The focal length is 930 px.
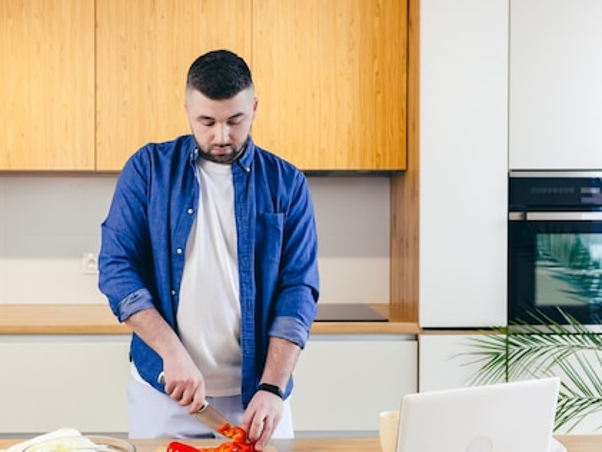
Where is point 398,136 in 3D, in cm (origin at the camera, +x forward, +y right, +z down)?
(343, 36, -33)

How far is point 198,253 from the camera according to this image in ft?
7.12

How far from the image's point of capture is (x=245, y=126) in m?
2.07

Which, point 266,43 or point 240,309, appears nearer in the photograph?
point 240,309

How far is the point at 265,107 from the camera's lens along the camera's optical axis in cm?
338

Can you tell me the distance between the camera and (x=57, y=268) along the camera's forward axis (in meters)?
3.72

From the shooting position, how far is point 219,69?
2.00 m

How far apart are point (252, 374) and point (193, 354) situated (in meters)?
0.15

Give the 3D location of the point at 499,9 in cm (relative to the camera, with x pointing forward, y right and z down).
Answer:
(325, 69, -75)

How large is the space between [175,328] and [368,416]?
1291 mm

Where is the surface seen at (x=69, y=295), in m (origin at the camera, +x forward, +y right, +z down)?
(3.73, -0.94, 0.28)

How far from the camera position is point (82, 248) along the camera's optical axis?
12.2 feet

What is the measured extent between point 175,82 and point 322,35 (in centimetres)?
56

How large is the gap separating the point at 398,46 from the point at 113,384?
158cm

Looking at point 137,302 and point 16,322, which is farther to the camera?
point 16,322

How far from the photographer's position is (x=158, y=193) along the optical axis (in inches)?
85.1

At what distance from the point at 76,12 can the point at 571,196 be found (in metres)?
1.88

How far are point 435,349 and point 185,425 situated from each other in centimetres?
136

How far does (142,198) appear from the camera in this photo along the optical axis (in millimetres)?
2180

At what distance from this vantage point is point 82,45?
3336 millimetres
